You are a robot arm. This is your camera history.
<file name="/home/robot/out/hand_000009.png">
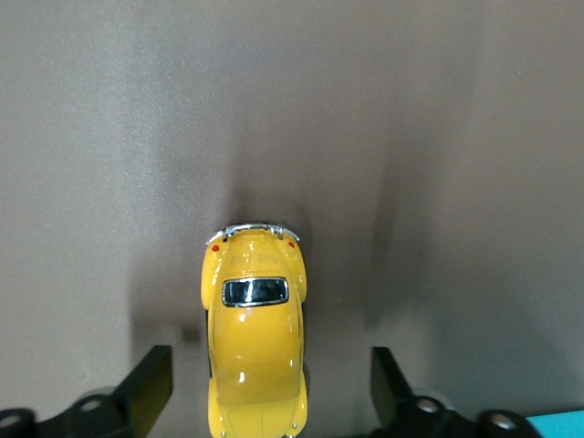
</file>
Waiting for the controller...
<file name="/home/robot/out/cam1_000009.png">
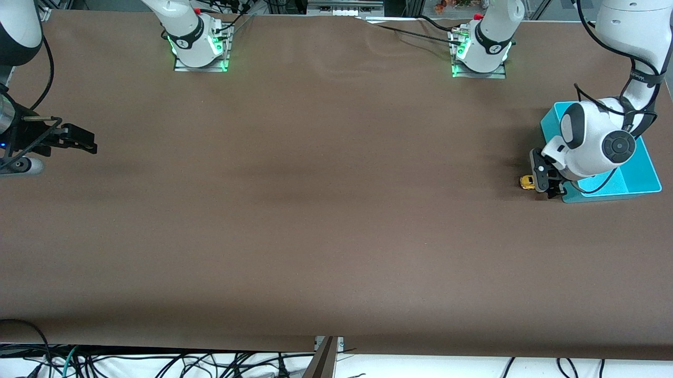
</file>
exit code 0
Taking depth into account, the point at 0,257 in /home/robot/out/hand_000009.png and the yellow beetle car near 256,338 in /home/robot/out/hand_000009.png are 11.8 centimetres apart.
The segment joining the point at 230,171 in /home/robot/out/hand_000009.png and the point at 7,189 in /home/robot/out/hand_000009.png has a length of 9.2 centimetres.
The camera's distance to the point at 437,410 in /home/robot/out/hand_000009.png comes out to 10.3 centimetres.
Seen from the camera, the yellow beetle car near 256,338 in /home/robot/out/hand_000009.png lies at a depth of 13.4 centimetres.
